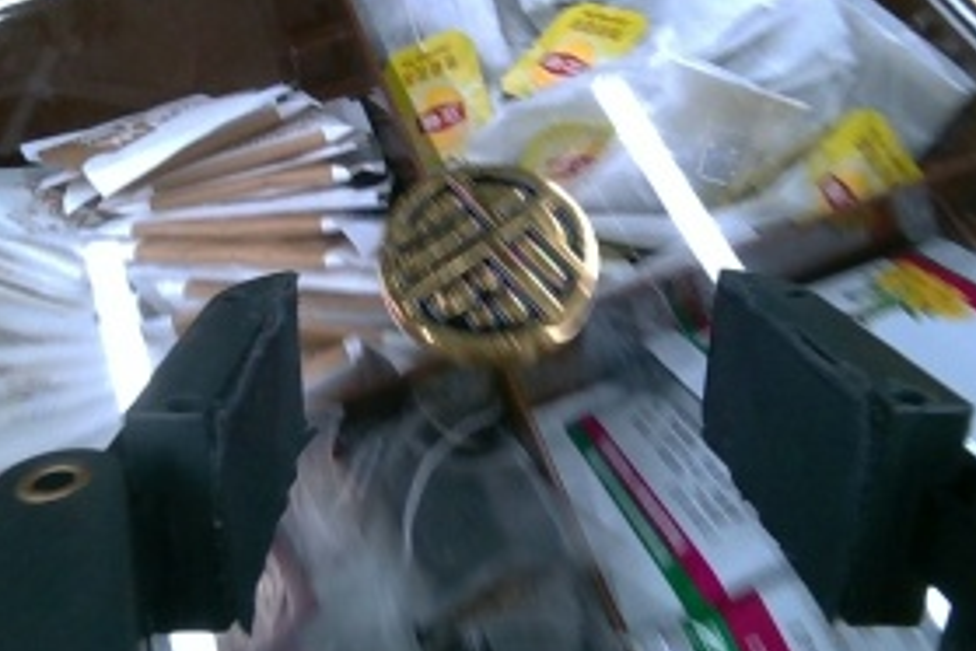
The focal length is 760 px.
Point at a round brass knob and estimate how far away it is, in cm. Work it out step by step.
Position in the image: (488, 264)
Edges: (379, 264), (599, 264)
Span in the image = 599 - 379 = 220 px
Real span ≈ 3.3 cm
Distance = focal length * real span / span in the image = 760 * 3.3 / 220 = 11.4 cm
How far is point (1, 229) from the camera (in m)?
0.177
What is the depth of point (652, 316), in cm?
16.0
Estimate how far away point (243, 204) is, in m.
0.172
